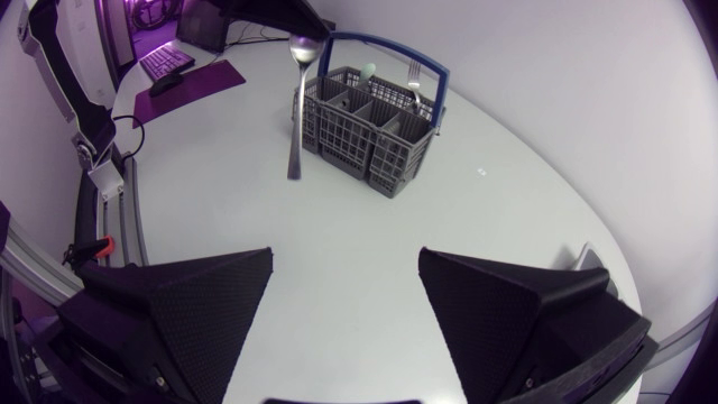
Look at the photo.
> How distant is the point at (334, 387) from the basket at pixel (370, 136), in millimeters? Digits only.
326
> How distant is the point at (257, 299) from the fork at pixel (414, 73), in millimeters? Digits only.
426
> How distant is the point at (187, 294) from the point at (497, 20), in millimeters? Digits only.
804
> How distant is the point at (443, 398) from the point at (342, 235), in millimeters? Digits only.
271
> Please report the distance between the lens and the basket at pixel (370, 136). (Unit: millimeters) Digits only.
348
